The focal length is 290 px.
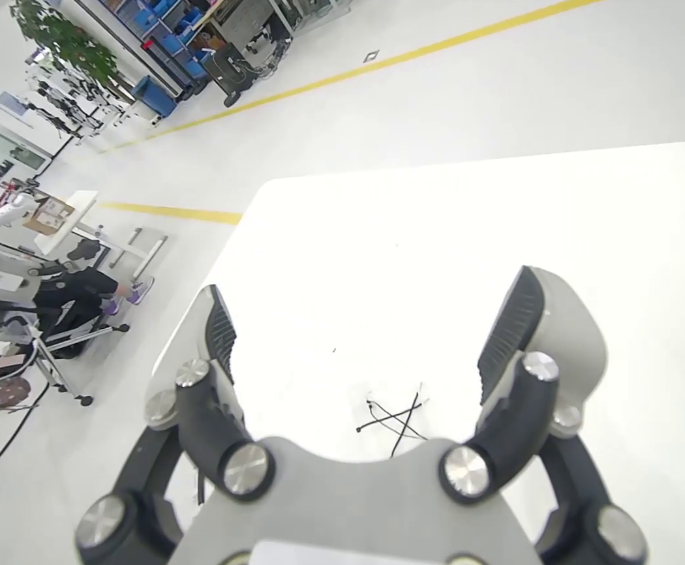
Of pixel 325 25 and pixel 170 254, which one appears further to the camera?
pixel 325 25

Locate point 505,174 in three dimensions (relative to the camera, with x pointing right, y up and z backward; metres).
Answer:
(0.262, 0.173, -0.436)

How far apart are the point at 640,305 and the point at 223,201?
107.78 inches

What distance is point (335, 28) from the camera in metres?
2.90

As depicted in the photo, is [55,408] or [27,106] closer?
[55,408]

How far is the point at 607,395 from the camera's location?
280 mm

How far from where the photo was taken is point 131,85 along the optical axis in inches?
171.60

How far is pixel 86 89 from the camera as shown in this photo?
183.66 inches

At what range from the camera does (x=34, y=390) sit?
271.7cm

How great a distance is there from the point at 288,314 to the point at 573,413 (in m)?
0.52

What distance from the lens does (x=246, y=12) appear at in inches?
128.57

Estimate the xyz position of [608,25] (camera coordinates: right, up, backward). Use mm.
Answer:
(1250, 1207, -1208)

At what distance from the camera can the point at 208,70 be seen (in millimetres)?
3462

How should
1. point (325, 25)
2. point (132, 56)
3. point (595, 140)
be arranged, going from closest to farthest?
point (595, 140) → point (325, 25) → point (132, 56)

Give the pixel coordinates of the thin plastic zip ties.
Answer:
(396, 415)

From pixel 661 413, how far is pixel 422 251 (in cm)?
31.5

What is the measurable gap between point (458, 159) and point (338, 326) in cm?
127.6

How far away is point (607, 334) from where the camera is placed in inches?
11.71
